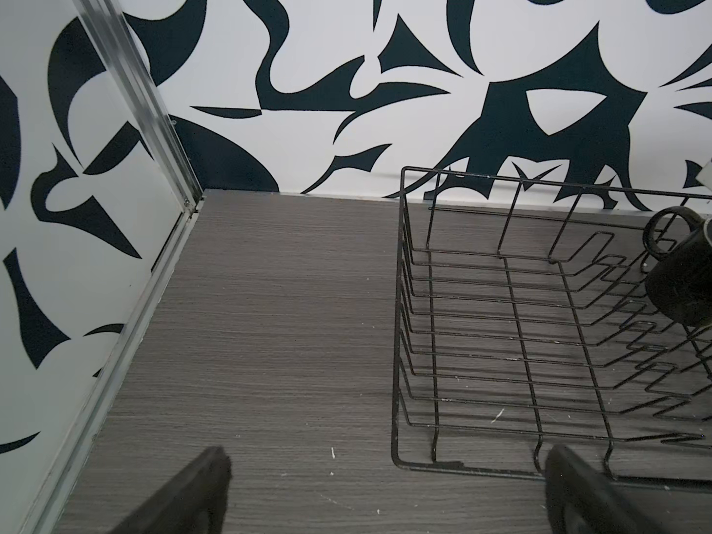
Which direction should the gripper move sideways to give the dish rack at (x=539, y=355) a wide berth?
left
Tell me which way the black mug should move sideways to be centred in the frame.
left
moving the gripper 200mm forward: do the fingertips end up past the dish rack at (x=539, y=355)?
no
